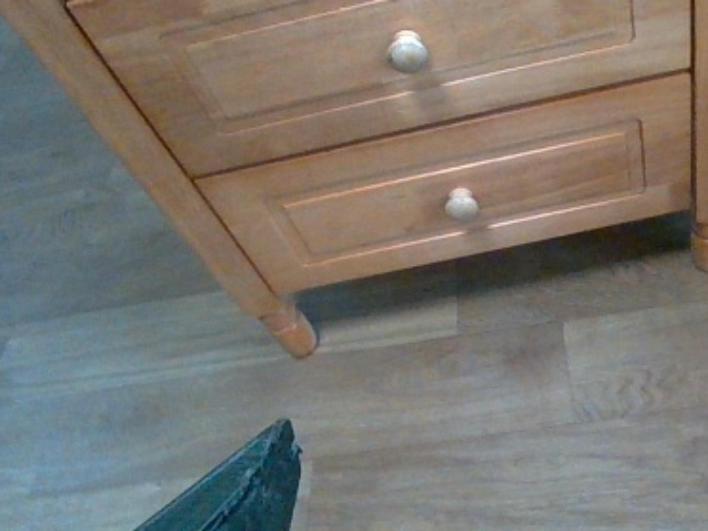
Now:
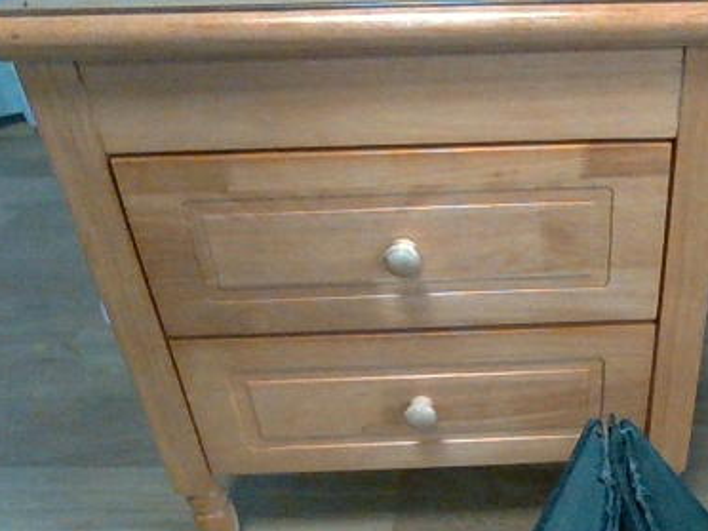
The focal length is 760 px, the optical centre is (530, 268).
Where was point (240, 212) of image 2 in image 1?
[223, 34]
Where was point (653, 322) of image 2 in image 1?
[688, 71]
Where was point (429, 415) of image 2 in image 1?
[470, 205]
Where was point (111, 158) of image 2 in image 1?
[66, 3]
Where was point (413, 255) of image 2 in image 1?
[419, 48]
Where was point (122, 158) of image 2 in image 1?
[78, 0]
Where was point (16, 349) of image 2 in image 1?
[56, 199]
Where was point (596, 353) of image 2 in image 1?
[631, 114]
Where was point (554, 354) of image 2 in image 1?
[587, 123]
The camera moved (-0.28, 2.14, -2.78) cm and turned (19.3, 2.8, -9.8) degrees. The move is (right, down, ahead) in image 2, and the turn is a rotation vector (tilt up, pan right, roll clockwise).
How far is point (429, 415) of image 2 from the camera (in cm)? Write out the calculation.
Same point in image 1: (470, 205)
Lens distortion: small
With the camera's turn undone = (470, 205) rotated by (-19.3, -2.8, 9.8) degrees = (420, 451)
Parallax in y = 451 - 415 = 36 px
Pixels from centre = 451 - 268 = 183 px
Depth = (focal length * move down - pixels from centre * move ahead) / parallax = (760 * 2.14 - 183 * (-2.78)) / 36 = (1626.4 - (-508.74)) / 36 = 2135.14 / 36 = 59.3 cm
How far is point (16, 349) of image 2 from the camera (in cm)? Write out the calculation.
Same point in image 1: (56, 199)
Lens distortion: too large to triangulate
Depth: about 95.0 cm
